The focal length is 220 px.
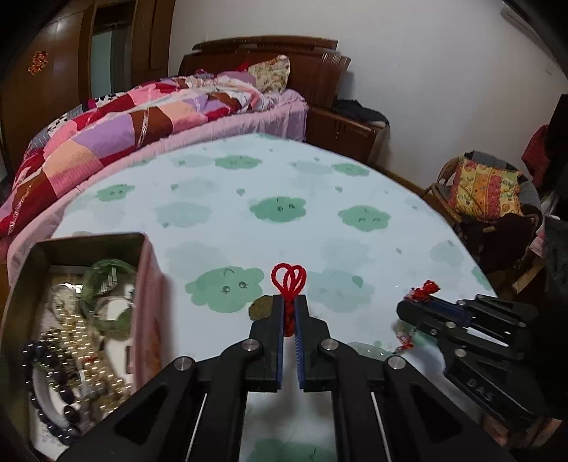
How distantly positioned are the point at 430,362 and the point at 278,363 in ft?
0.501

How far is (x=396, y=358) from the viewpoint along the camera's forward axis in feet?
0.219

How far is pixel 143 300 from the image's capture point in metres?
0.112

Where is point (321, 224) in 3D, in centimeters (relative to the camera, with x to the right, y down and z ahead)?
(3.8, -2.3, 24.0)

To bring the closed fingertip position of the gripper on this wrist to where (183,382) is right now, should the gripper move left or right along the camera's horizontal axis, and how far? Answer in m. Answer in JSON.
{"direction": "left", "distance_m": 0.034}

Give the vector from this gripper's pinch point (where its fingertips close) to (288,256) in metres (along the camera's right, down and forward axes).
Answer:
(0.002, -0.024, 0.074)

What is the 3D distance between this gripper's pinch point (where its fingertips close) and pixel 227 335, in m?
0.054

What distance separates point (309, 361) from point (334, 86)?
173.7 cm

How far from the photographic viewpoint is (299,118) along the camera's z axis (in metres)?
1.324

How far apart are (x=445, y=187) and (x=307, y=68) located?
1.289 meters

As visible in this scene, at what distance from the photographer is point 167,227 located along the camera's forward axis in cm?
20.5

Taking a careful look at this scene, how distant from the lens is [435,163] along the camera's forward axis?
137.2 cm

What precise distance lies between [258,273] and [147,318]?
10.1 centimetres

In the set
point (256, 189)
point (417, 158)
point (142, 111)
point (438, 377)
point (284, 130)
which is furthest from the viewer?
point (417, 158)

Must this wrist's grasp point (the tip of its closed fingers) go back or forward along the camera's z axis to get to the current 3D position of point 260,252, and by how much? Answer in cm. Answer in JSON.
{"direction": "forward", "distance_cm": 7.2}

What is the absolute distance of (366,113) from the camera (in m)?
1.309

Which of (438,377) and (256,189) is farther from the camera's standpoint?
(256,189)

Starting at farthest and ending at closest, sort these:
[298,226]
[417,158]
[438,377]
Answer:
[417,158] → [298,226] → [438,377]

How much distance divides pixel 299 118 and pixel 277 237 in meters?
1.398

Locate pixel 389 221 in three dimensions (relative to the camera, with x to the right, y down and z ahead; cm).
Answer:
(13.4, -3.1, 26.0)

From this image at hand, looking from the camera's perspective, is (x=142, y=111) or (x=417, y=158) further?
(x=417, y=158)

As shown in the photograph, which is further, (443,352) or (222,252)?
(222,252)

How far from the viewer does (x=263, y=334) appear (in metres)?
0.087

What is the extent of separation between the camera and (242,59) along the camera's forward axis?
1.414 meters

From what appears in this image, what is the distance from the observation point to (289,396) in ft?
0.392

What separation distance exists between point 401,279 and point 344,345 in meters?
0.154

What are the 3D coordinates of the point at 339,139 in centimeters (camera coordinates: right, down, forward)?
(36.9, -73.2, 136.7)
